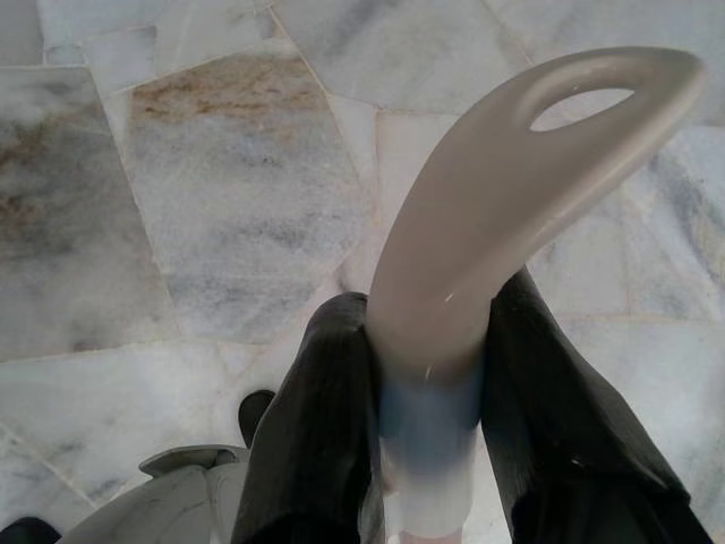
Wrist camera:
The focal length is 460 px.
As for pixel x=717, y=304 and pixel x=257, y=391, the farther away is pixel x=717, y=304.
For pixel x=664, y=22 versus pixel x=175, y=279, closer to the camera is pixel x=175, y=279.
Seen from the camera, pixel x=241, y=154 lies at a depth of 70 cm.
The z-distance from the camera to pixel x=428, y=404 is 7 cm.
Pixel x=39, y=349 appears at a camera distance of 64 cm.
